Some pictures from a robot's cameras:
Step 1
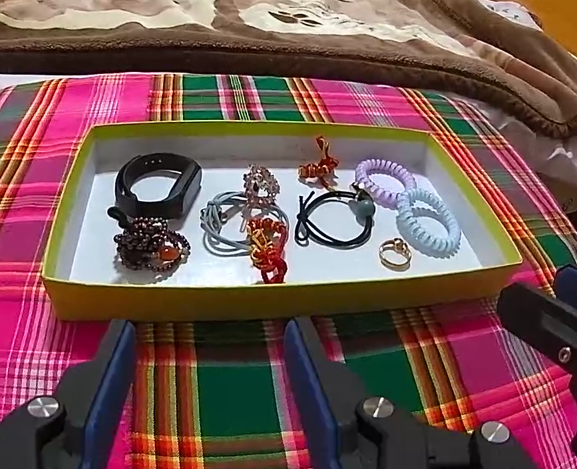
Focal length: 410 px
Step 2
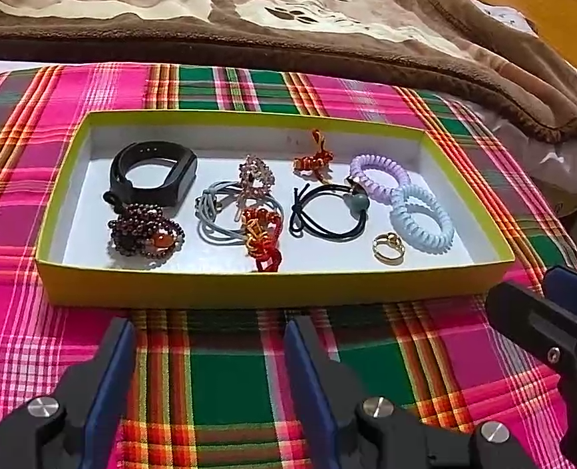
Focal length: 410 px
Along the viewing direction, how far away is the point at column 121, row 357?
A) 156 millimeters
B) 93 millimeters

B)

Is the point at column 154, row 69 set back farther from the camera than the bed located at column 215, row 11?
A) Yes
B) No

B)

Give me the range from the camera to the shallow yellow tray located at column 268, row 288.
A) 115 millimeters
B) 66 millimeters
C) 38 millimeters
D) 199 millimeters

D)

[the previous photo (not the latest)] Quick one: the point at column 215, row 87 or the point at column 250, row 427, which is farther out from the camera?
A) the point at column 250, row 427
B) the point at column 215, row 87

B)

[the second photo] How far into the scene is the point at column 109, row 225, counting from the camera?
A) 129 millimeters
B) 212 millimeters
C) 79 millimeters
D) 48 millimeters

B)

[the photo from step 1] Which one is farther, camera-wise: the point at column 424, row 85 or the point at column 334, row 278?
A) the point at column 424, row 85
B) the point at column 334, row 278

A)

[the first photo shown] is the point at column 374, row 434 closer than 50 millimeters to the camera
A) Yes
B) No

B)

